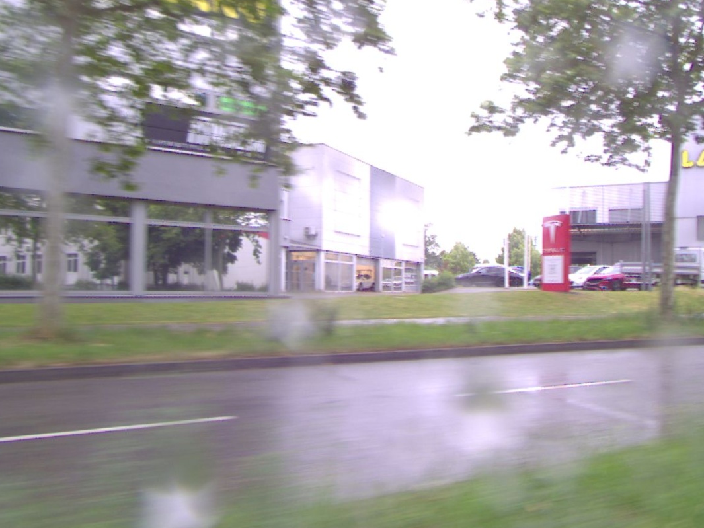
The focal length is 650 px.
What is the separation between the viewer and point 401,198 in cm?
6304

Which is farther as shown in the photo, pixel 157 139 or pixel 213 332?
pixel 157 139

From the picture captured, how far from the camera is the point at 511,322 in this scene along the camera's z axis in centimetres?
1481

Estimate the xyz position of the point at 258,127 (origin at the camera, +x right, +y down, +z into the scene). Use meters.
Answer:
(-2.06, -2.88, 14.35)

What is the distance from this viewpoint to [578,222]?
195ft

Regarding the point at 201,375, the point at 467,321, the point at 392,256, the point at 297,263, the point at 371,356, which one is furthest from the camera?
the point at 392,256

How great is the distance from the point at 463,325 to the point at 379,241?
44.6m

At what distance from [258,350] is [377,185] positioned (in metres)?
48.2

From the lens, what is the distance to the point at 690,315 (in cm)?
1745

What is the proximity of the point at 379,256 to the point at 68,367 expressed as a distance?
162ft

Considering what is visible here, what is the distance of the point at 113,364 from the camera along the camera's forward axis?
29.9 feet

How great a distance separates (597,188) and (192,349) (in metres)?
59.1

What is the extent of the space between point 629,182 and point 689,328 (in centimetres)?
5025

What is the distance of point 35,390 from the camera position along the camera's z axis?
28.3ft

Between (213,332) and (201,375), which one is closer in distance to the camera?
(201,375)

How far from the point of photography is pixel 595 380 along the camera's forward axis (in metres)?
9.01

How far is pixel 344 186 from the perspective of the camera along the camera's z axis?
5168cm

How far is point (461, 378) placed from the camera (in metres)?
8.97

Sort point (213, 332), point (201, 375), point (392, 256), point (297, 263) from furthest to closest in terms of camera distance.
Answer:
point (392, 256) > point (297, 263) > point (213, 332) > point (201, 375)

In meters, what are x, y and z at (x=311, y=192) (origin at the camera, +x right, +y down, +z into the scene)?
(-2.93, -5.06, 47.96)

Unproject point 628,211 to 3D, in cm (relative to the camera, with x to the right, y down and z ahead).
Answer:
(2627, -474, 6119)

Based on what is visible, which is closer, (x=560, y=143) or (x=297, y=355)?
(x=297, y=355)

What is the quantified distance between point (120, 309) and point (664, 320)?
1392cm
